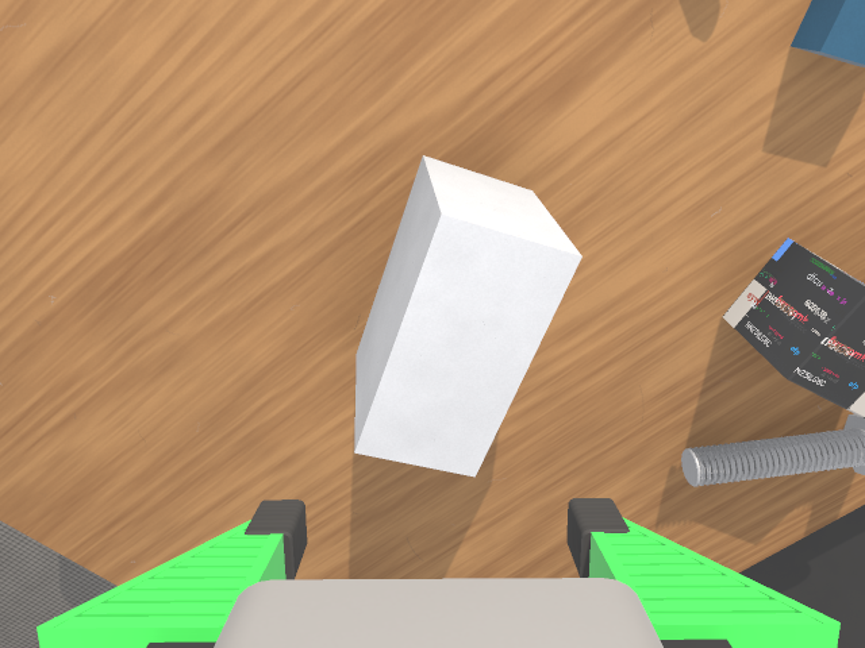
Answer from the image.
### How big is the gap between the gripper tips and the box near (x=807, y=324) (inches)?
Roughly 7.6 inches.

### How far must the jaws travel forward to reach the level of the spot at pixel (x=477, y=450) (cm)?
9.0 centimeters from the fingertips.

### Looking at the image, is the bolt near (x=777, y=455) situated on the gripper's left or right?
Pretty sure it's right.

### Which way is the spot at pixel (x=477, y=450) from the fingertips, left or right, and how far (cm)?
Should be 1.6 centimeters to the right.

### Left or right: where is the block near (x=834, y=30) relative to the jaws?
Right, as far as I can tell.

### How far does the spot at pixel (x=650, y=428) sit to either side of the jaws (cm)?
My estimate is 11.3 centimeters to the right.

